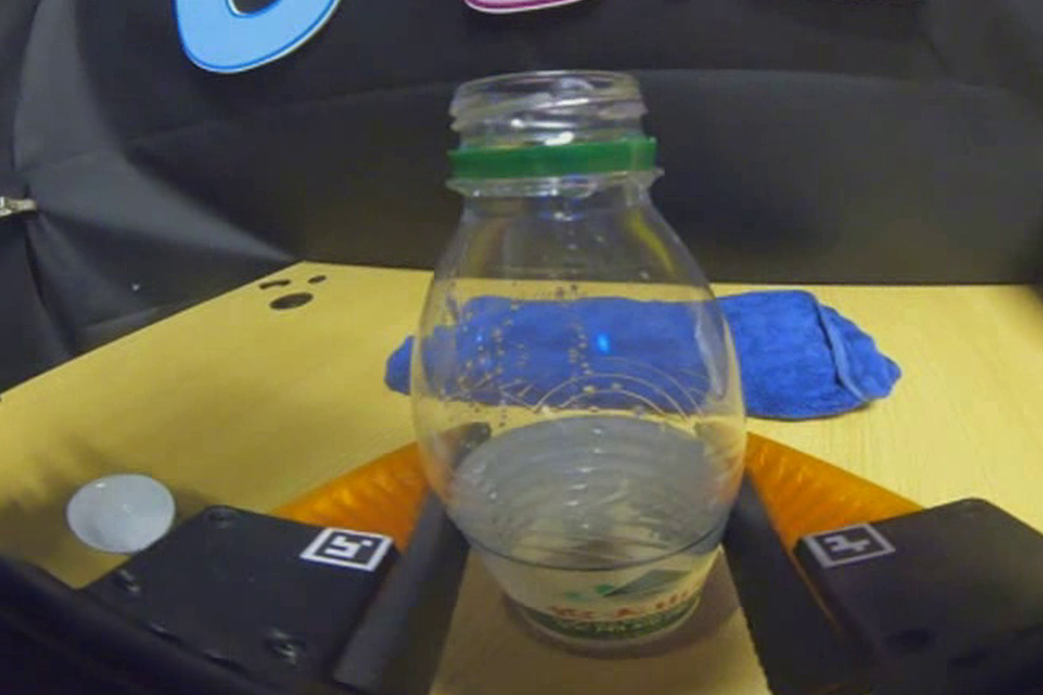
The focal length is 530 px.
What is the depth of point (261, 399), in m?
0.369
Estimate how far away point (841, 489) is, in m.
0.100
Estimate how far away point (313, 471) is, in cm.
28.3
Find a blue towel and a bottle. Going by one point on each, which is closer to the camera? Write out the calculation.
Blue towel: at (819, 373), depth ≈ 32.1 cm
Bottle: at (577, 397), depth ≈ 8.6 cm
Depths: 8.6 < 32.1
Answer: bottle
